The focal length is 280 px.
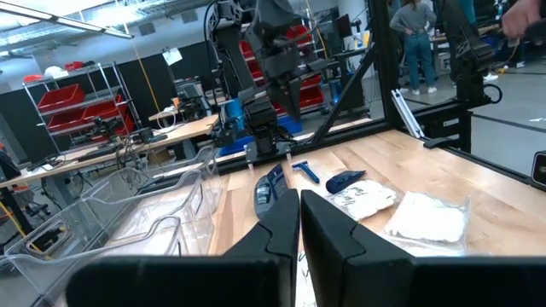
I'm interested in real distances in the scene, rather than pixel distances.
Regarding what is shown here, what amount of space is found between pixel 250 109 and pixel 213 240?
36.0 cm

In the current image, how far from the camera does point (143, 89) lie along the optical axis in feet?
13.148

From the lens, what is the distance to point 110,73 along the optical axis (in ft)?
12.831

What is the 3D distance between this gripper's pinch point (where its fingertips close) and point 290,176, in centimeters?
53.8

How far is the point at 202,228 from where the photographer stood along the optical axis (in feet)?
1.589

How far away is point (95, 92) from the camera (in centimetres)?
381.2

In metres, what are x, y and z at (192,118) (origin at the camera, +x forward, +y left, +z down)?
(2.637, 0.793, -0.364)

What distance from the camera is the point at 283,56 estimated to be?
1.617ft

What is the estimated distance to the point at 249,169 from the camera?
0.759m

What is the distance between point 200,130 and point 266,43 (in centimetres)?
159.6

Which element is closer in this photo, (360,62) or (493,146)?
(360,62)

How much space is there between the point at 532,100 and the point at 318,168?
3.546 meters

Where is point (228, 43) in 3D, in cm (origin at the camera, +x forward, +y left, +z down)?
(73.4, 12.6, -30.0)

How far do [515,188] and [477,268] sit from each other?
478mm

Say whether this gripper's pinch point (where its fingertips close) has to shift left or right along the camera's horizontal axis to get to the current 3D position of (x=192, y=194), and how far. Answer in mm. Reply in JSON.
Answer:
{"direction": "left", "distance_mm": 133}

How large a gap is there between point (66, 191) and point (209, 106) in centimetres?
152.3

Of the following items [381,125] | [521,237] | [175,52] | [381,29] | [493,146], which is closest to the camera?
[521,237]

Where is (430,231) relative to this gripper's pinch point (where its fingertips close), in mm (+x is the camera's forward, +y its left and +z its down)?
(226, -180, 73)

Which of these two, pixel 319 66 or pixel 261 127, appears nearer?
pixel 319 66

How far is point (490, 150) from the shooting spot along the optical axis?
213.2 cm

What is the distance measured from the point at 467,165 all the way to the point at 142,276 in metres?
0.578

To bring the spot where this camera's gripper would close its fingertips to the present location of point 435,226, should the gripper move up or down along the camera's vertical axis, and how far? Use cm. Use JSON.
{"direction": "down", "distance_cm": 6.7}

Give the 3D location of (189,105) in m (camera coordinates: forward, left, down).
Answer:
(2.649, 0.822, -0.489)

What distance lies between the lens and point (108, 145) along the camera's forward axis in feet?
7.252

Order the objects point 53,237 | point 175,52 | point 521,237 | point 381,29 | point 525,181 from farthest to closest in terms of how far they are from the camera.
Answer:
point 175,52
point 381,29
point 53,237
point 525,181
point 521,237

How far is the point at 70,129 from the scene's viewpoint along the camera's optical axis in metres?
3.837

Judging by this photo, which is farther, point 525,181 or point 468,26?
point 468,26
